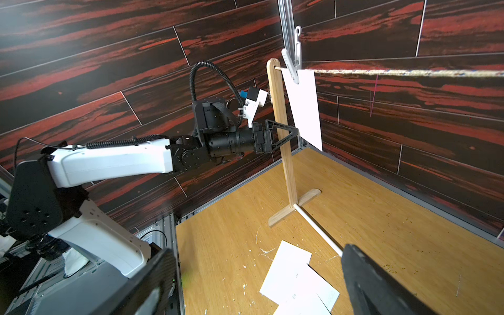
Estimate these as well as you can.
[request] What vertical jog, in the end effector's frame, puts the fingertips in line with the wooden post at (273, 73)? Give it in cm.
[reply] up by 6.7cm
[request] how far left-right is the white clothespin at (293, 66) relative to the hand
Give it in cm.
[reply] right by 6.5cm
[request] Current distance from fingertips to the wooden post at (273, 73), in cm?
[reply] 35.3cm
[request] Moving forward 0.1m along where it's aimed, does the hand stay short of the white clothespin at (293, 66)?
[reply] yes
